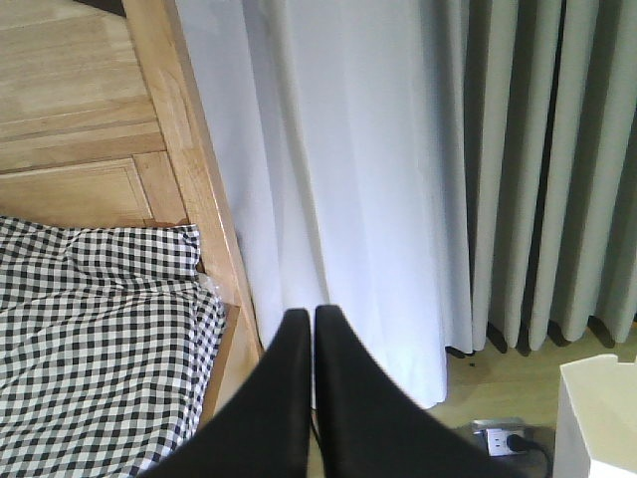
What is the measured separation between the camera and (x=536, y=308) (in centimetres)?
121.5

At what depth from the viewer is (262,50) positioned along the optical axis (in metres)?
0.899

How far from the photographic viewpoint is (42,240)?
0.890 metres

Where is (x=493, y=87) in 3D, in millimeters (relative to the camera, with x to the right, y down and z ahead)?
(359, -254, 963)

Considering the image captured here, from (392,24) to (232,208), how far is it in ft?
1.508

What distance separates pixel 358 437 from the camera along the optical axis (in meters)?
0.067

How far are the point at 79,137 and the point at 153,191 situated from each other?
151 millimetres

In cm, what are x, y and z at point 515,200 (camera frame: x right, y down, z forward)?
(46.2, -3.9, 110.8)

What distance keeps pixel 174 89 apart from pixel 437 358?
2.577ft

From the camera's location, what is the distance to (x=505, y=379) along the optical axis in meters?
1.262

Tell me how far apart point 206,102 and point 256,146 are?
127 mm

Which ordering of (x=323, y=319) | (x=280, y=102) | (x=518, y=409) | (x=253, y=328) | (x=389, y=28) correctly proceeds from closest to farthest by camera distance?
(x=323, y=319) < (x=389, y=28) < (x=280, y=102) < (x=253, y=328) < (x=518, y=409)

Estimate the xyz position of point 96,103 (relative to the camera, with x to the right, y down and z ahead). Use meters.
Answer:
(-0.349, -0.190, 0.820)

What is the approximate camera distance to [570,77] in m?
0.939

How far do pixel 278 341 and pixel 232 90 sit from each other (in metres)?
0.893

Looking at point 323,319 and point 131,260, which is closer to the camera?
point 323,319

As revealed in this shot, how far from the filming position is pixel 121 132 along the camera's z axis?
0.841 meters

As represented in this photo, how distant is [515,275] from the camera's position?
46.72 inches

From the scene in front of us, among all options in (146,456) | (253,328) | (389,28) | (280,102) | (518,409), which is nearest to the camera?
(146,456)

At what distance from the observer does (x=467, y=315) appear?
4.059 ft

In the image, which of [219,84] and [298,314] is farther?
[219,84]

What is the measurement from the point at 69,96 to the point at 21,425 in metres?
0.501

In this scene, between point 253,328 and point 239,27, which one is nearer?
point 239,27
